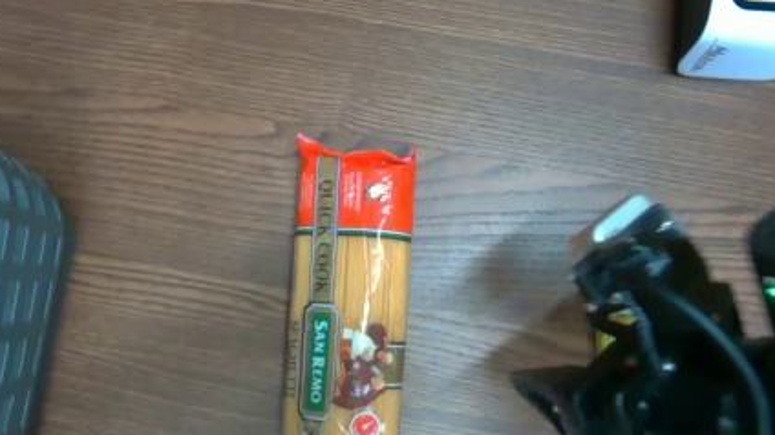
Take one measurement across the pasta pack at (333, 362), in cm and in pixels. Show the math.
True size ≈ 8.1 cm
Edges: (287, 360), (402, 366)
Size in pixels = sqrt((402 - 287)^2 + (366 - 360)^2) = 115 px
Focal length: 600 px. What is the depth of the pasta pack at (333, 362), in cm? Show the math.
Distance = focal length * true size / size in pixels = 600 * 8.1 / 115 = 42.3 cm
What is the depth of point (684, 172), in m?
0.45
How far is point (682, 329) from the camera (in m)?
0.28
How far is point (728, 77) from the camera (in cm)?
44.9
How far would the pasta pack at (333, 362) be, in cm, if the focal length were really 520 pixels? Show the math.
Distance = focal length * true size / size in pixels = 520 * 8.1 / 115 = 36.6 cm
